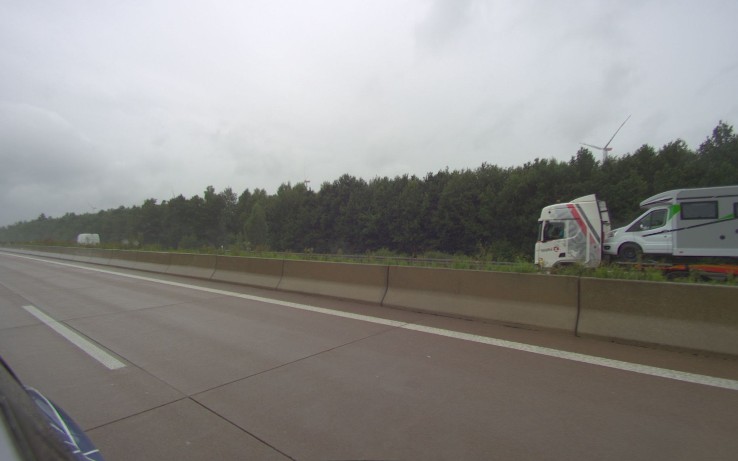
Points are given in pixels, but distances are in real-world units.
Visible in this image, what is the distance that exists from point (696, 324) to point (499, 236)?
51.7 meters

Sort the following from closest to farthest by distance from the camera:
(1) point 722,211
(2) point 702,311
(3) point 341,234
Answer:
1. (2) point 702,311
2. (1) point 722,211
3. (3) point 341,234

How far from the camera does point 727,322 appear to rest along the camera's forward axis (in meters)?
4.50

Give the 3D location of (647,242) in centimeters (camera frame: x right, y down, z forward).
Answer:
(1054, 48, 1420)

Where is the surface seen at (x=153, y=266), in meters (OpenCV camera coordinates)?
(-8.54, 1.49, 15.66)

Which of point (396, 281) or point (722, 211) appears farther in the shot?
point (722, 211)

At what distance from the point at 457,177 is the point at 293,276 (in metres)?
54.4

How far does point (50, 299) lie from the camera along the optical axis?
9.39m

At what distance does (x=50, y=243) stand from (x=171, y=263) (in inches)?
1077

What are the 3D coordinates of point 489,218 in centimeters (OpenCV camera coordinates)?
(1764, -149, 5378)

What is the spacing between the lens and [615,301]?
5237mm

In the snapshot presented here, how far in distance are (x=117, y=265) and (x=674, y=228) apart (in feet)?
77.4

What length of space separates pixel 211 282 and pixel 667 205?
16035 mm

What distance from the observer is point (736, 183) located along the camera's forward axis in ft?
41.9

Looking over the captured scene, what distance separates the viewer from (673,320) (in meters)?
4.86

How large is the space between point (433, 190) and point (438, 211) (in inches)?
261

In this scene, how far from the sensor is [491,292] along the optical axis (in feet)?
21.0

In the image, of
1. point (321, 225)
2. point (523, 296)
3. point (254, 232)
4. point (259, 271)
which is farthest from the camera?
point (321, 225)

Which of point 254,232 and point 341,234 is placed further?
point 341,234

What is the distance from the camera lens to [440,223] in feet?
194

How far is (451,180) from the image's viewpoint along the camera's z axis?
68.3 m

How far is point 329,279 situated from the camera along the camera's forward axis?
8.99 meters

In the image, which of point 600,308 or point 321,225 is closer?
point 600,308
